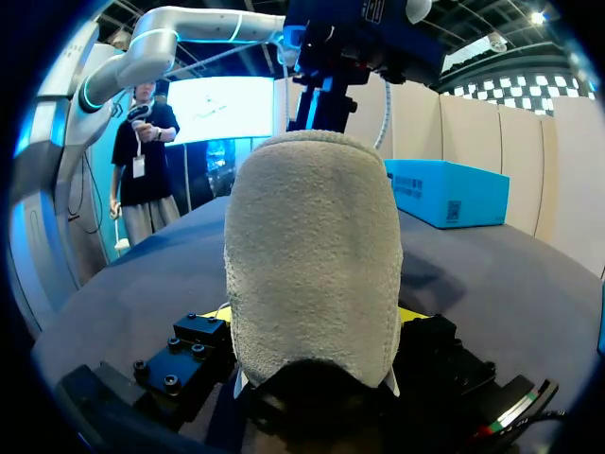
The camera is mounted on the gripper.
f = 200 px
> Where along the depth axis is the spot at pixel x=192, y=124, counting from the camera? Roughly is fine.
130 cm, roughly.
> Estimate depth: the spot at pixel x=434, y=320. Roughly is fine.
Around 7 cm.
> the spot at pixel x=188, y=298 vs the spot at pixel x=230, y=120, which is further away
The spot at pixel x=230, y=120, by depth.
